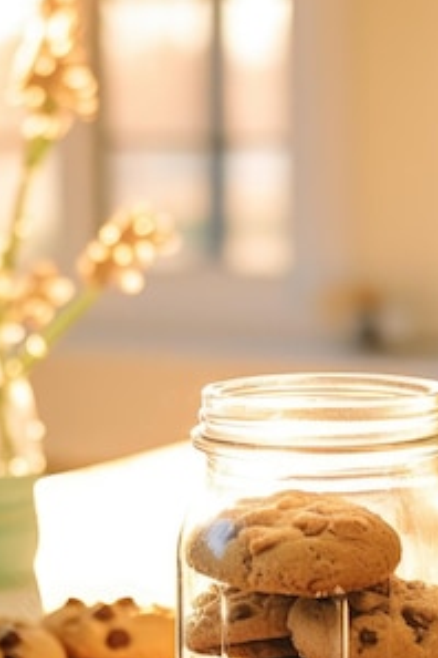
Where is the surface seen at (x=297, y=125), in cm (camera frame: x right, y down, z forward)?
(13, -32, 333)

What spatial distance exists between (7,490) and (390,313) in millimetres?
1896

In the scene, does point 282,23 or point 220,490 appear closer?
point 220,490

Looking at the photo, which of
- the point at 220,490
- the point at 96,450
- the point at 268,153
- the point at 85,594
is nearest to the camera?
the point at 220,490

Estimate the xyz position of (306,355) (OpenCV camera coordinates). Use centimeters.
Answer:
(13, 4, 307)

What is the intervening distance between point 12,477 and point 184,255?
7.22ft

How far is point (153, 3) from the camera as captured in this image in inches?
135

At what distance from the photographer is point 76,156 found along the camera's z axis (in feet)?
11.4

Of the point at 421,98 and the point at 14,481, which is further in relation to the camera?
the point at 421,98

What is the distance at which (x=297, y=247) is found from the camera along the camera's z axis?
334 cm

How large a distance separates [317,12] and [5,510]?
6.94 feet

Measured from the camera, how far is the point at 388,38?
10.5 feet

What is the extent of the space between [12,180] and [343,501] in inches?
110

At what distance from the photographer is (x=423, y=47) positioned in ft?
10.4

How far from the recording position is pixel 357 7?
3229 mm

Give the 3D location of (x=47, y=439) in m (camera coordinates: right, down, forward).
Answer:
(-0.24, 0.16, 2.92)

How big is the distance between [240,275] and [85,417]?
18.4 inches

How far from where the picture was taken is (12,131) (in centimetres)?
357

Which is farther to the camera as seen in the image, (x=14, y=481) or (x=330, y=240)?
(x=330, y=240)

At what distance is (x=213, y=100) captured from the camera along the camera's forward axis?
345 centimetres

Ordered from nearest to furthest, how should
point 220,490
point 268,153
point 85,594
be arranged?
point 220,490, point 85,594, point 268,153

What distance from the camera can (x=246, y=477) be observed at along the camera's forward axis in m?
0.85

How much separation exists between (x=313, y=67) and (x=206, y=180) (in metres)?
0.29
